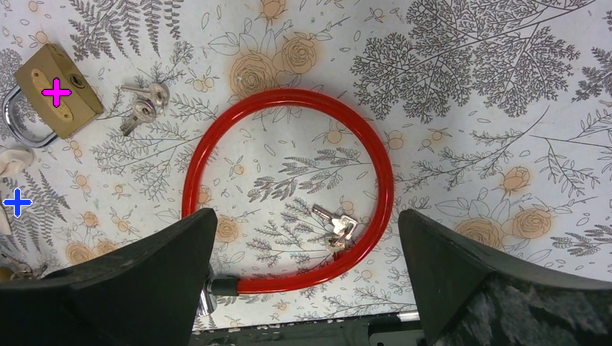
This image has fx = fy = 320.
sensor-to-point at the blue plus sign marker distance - 352 mm.
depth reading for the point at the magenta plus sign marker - 276 mm.
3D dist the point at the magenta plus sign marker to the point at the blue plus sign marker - 163 mm.
